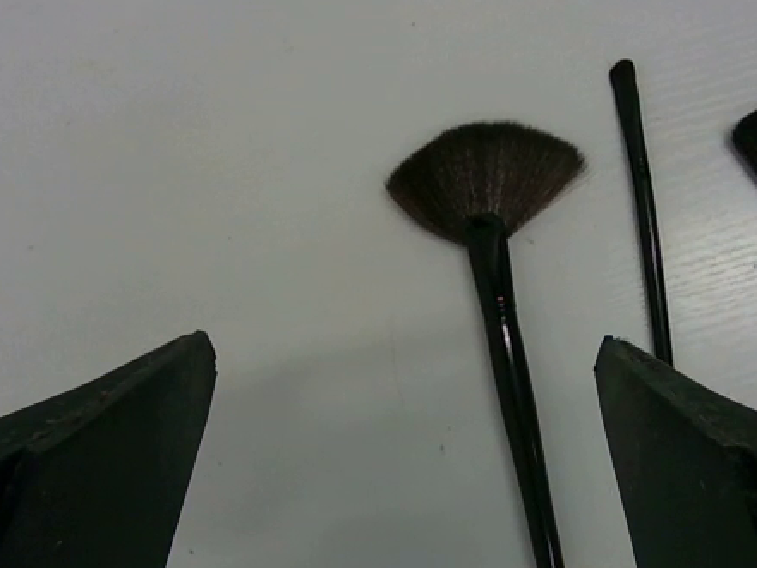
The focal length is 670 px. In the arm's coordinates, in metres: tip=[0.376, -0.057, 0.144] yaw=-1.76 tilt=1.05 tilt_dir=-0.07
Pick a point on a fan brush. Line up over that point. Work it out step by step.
Fan brush: pixel (503, 342)
Going straight down, the gripper lands at: (482, 362)
Error right in the picture ≈ 0.010 m
Error up in the picture ≈ 0.008 m
Picture right, in the arm's axes = (cos(yaw), sin(yaw)) = (cos(-1.76), sin(-1.76)) = (-0.188, -0.982)
Picture up, in the arm's axes = (-sin(yaw), cos(yaw)) = (0.982, -0.188)
Move = error right × picture right + error up × picture up = 0.010 × (-0.188, -0.982) + 0.008 × (0.982, -0.188) = (0.006, -0.011) m
Target = tip + move = (0.376, -0.057) + (0.006, -0.011) = (0.382, -0.068) m
Length of the move = √(0.006² + (-0.011)²) = 0.013 m
Already lined up (within 0.02 m)? 0.013 < 0.02, so yes
